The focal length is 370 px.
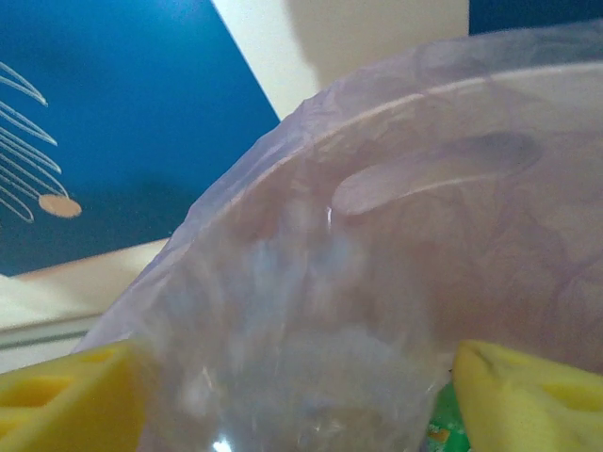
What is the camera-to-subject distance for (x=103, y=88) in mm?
228

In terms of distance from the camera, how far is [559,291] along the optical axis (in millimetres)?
221

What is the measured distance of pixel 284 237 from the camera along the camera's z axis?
0.164 m

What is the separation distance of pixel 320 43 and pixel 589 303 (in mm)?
217

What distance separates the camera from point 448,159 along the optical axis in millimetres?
157

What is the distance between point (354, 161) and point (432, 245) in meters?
0.093

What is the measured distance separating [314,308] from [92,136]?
0.652ft

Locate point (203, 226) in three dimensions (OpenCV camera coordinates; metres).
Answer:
(-0.036, 0.000, 0.137)

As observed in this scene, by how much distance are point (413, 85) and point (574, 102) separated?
0.171 feet

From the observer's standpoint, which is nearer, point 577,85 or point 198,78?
point 577,85

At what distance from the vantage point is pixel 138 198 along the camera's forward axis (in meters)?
0.327

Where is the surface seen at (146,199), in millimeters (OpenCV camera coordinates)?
(-136, -24, 329)

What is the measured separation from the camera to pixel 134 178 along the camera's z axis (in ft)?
0.997

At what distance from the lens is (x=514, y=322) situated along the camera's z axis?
271mm

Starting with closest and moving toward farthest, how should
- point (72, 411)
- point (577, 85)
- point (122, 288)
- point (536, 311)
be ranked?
point (72, 411) → point (577, 85) → point (536, 311) → point (122, 288)

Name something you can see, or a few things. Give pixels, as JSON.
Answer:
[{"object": "clear bottle", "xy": [292, 330]}]

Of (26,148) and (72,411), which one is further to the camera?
(26,148)

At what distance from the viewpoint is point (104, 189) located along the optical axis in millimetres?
315
